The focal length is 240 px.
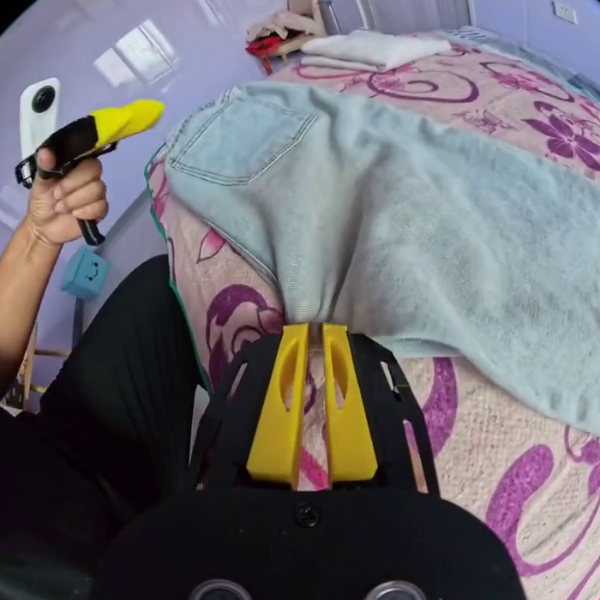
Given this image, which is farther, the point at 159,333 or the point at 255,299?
the point at 159,333

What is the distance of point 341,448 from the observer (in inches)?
2.39

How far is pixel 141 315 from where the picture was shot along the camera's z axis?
11.45 inches

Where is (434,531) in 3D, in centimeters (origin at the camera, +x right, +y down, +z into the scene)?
(2.9, 4.9, 3.2)

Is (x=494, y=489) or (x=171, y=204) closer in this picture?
(x=494, y=489)

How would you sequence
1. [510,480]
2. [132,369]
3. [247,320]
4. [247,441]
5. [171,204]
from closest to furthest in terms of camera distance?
[247,441]
[510,480]
[247,320]
[132,369]
[171,204]

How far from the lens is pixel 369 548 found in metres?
0.031

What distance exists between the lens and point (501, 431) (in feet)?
0.344

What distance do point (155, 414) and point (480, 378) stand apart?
35.3 cm

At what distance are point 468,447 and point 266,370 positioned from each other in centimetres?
13.3

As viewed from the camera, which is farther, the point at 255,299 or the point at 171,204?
the point at 171,204

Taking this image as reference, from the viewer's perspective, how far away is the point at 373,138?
219mm

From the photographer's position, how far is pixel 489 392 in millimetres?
118

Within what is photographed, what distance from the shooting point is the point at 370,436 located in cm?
6.3

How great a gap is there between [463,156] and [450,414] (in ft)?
0.773

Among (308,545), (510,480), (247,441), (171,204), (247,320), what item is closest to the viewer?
(308,545)

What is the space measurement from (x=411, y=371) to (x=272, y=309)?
0.388 ft

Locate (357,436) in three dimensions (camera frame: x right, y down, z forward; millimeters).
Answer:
(17, 40, 64)

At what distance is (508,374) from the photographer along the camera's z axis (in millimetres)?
112

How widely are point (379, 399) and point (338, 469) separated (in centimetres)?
2.9

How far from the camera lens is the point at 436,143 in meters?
0.200

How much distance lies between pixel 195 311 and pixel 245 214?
0.385 feet

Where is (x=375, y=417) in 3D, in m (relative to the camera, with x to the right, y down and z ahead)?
(0.024, 0.037, 0.069)
